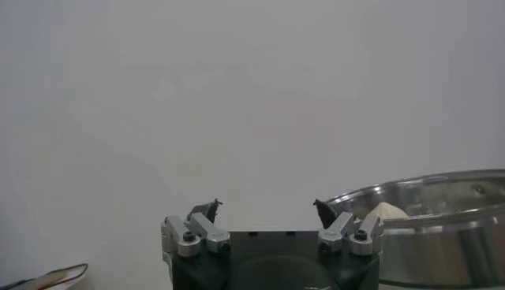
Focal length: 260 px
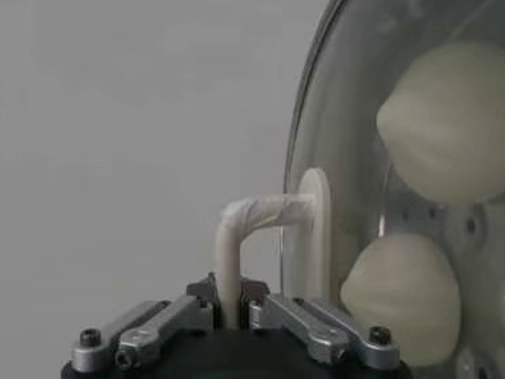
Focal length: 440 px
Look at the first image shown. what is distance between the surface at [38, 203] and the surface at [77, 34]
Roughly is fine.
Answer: 45 cm
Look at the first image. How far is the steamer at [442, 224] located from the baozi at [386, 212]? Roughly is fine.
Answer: 20 cm
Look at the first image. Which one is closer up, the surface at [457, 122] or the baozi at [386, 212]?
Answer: The baozi at [386, 212]
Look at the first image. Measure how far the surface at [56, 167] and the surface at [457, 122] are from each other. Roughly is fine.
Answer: 108 cm
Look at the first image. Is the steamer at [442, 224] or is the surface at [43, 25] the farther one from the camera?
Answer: The surface at [43, 25]
